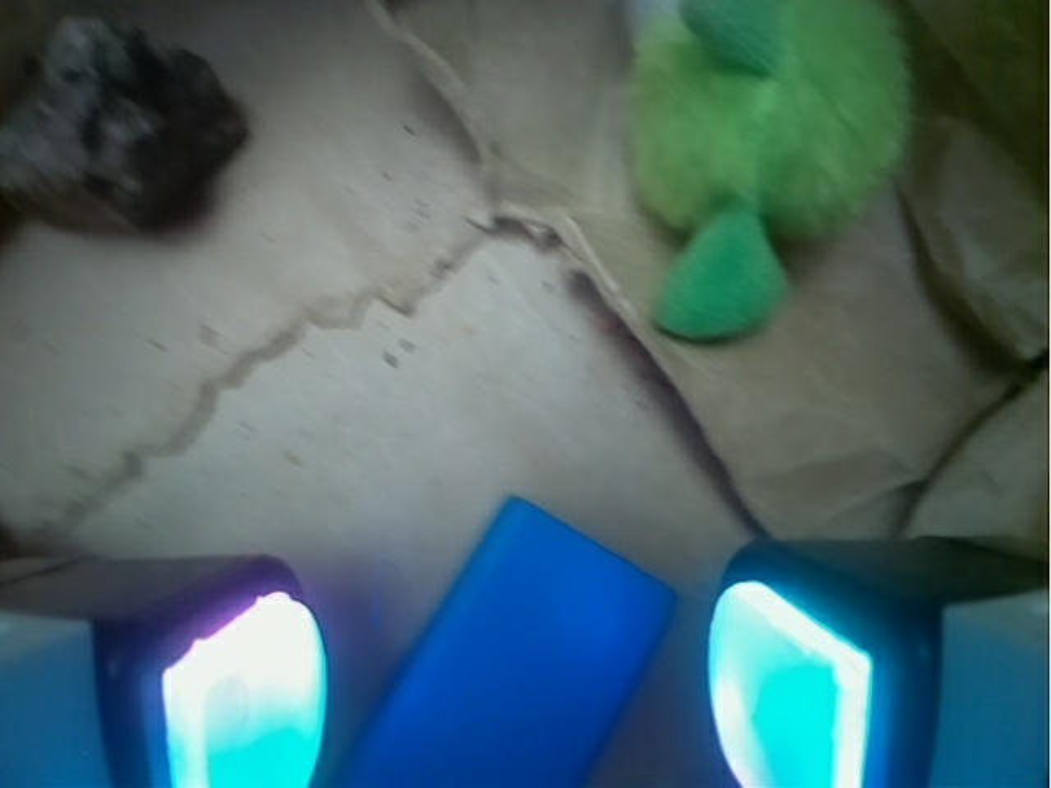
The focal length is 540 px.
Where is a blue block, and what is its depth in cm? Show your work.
Position in the image: (516, 685)
Opposite edges: (424, 635), (604, 741)
Size in pixels = √((604 − 424)² + (741 − 635)²) = 209 px
Actual size ≈ 3.0 cm
Distance = focal length × actual size ÷ size in pixels = 540 × 3.0 ÷ 209 = 7.8 cm
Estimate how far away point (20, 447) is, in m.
0.091
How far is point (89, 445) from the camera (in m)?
0.092
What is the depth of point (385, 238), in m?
0.101
